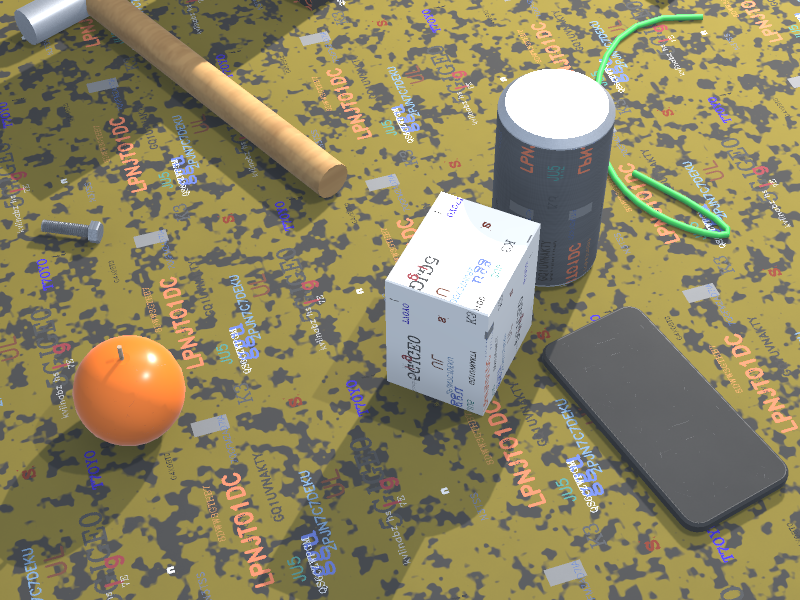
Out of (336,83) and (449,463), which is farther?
(336,83)

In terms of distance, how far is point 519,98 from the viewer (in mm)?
853

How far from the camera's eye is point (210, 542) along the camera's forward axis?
2.648 feet

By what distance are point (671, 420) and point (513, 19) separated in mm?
368

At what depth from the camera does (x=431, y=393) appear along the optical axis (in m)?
0.866

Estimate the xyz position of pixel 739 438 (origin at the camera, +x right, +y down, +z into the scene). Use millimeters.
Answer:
(187, 76, 839)

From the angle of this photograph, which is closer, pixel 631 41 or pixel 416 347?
pixel 416 347

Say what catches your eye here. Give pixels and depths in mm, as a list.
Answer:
- box (460,302): 799 mm
- phone (665,418): 848 mm

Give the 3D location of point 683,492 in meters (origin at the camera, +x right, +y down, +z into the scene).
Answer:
(0.152, 0.103, 0.816)

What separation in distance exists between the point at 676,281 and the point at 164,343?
310 mm

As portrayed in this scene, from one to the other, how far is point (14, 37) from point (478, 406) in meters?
0.460

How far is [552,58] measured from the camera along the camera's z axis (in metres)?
1.061

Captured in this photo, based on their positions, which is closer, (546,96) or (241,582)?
(241,582)

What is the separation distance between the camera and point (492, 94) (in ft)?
3.403

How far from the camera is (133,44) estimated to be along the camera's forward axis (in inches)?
41.38

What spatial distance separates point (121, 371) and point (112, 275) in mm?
133

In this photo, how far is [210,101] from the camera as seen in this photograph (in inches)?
39.73

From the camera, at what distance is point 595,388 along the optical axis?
2.829 feet
